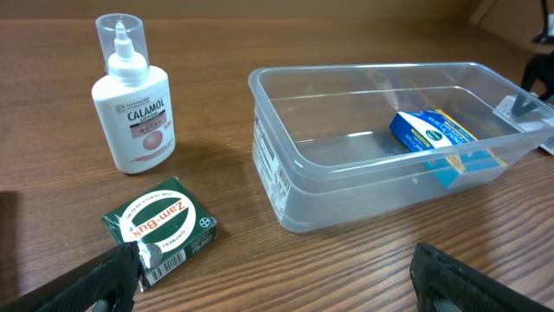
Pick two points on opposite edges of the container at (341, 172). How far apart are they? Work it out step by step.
Physical size: about 15.5 cm
Opposite edges: (400, 64), (406, 204)
Size in pixels = sqrt((406 - 400)^2 + (204 - 64)^2) = 140 px
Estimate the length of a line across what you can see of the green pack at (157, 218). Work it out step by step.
Physical size: about 6.5 cm
Opposite edges: (143, 193), (182, 262)
Size in pixels = sqrt((182 - 143)^2 + (262 - 193)^2) = 79 px
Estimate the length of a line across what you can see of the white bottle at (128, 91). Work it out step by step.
Physical size: about 5.8 cm
Opposite edges: (94, 103), (167, 78)
Size in pixels = sqrt((167 - 94)^2 + (103 - 78)^2) = 77 px
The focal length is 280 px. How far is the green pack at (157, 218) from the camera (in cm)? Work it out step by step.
Distance = focal length * physical size / size in pixels = 280 * 6.5 / 79 = 23.0 cm
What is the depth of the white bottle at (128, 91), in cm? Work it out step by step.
Distance = focal length * physical size / size in pixels = 280 * 5.8 / 77 = 21.1 cm
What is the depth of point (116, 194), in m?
0.254
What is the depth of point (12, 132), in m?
0.286
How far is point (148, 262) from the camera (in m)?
0.193
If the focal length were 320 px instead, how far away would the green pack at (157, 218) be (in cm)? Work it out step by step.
Distance = focal length * physical size / size in pixels = 320 * 6.5 / 79 = 26.3 cm
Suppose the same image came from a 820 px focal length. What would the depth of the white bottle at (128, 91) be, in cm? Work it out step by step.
Distance = focal length * physical size / size in pixels = 820 * 5.8 / 77 = 61.8 cm
